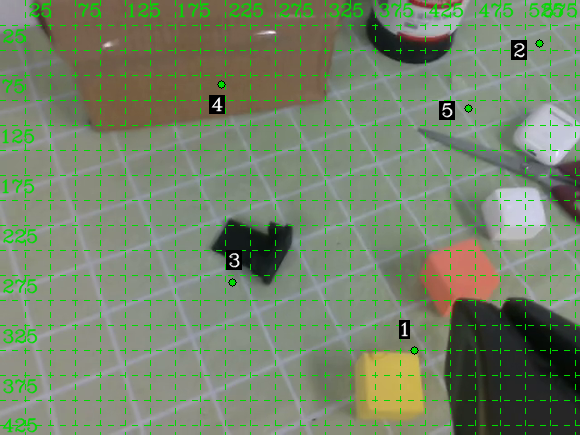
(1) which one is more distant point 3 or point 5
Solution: Point 5.
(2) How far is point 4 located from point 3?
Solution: 6.1 inches.
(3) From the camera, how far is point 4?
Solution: 17.0 inches.
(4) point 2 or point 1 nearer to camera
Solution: Point 1.
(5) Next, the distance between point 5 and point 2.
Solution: 4.5 inches.
